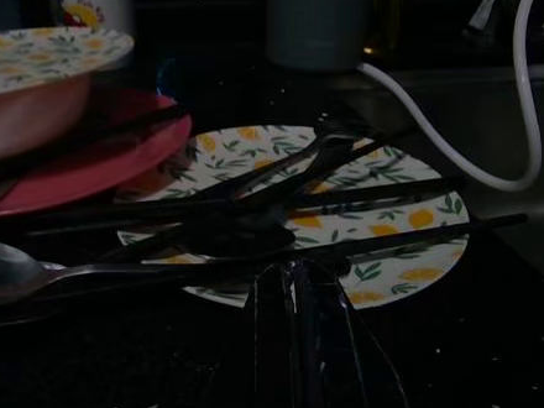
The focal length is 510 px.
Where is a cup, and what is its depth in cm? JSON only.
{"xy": [94, 4], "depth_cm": 49.1}
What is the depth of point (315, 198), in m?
0.283
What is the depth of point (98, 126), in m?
0.358
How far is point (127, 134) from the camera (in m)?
0.352
